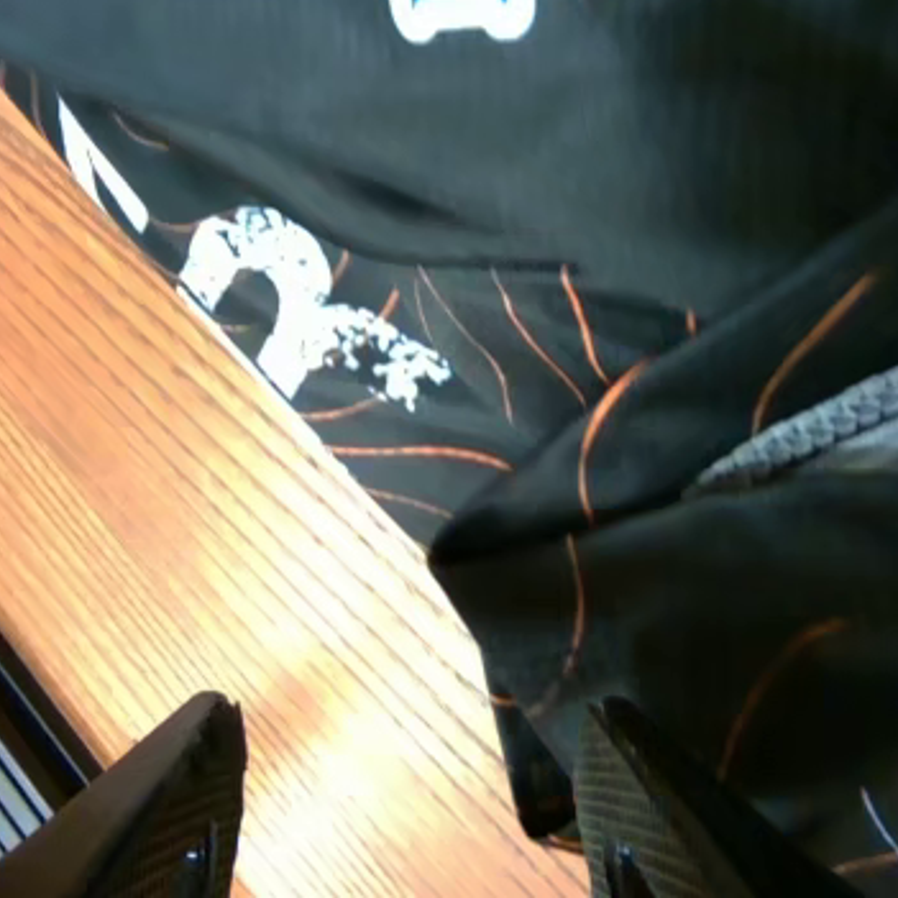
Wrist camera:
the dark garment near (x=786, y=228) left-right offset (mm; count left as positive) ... -37
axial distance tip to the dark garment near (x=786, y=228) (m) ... 0.01
